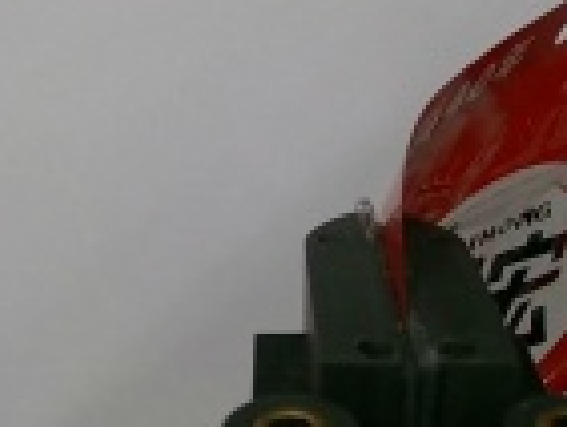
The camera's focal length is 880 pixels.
> What depth would a depth sensor at the camera report for the spot at column 211, row 14 in mm? Answer in JSON.
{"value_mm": 354}
> Would the spot at column 70, row 300 be farther from the viewpoint than the spot at column 464, row 376? Answer in JSON.
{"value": true}
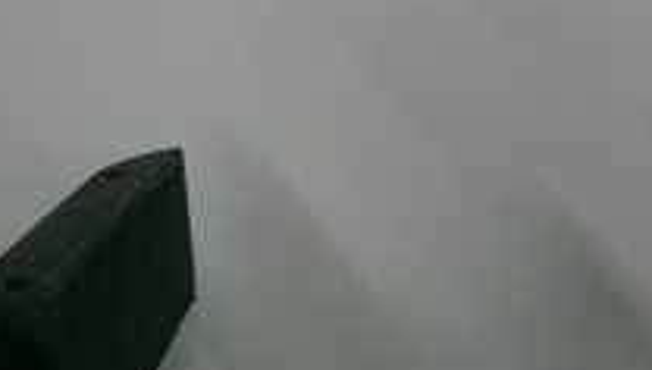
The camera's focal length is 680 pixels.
> What depth would a depth sensor at the camera report for the spot at column 336, row 114 in mm? Answer in JSON.
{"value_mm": 125}
> Would the spot at column 537, row 89 be farther from the viewpoint than the spot at column 180, row 333? Answer in JSON.
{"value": true}
